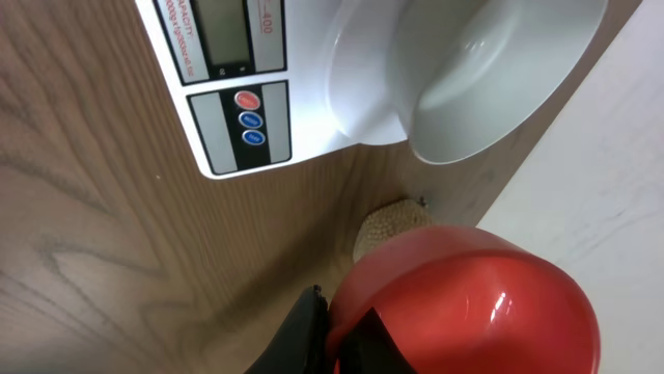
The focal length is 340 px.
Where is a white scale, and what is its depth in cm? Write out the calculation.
Pixel: (303, 78)
Edge pixels: (169, 89), (554, 89)
Size in pixels = 554 - 169 = 385 px
Real size ≈ 22.5 cm
Depth = focal length × real size / size in pixels = 340 × 22.5 / 385 = 19.9 cm
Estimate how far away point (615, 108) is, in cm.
40.1
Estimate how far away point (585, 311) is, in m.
0.089
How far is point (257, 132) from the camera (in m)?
0.213
